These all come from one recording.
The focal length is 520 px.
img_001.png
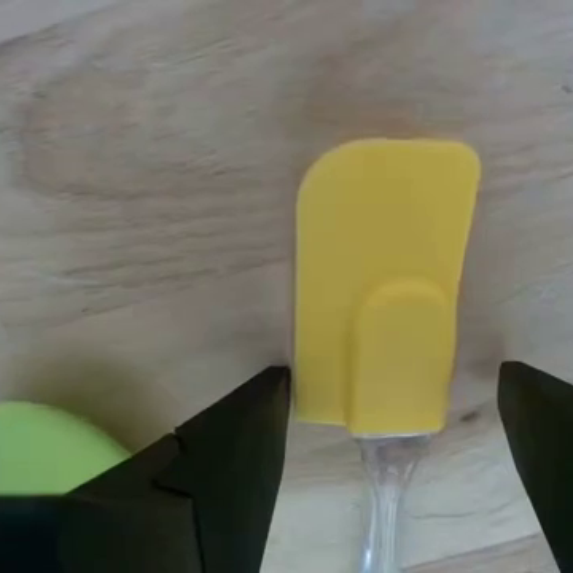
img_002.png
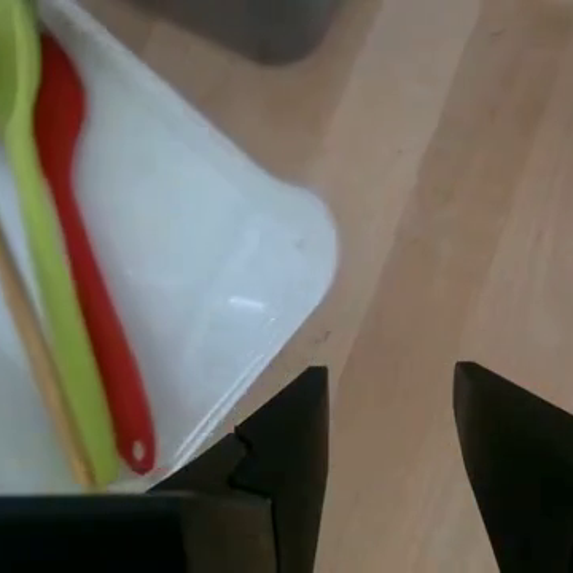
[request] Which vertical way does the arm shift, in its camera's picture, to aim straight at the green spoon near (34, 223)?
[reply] Up
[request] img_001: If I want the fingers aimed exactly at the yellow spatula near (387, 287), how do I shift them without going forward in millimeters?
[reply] 2 millimetres to the left / 26 millimetres up
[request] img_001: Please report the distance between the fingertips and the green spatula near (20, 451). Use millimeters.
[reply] 73 millimetres
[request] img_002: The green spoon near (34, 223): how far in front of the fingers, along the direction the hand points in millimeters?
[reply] 92 millimetres
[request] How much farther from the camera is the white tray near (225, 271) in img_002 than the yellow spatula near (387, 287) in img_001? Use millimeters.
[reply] 147 millimetres
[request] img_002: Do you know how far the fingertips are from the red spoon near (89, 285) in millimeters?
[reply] 150 millimetres
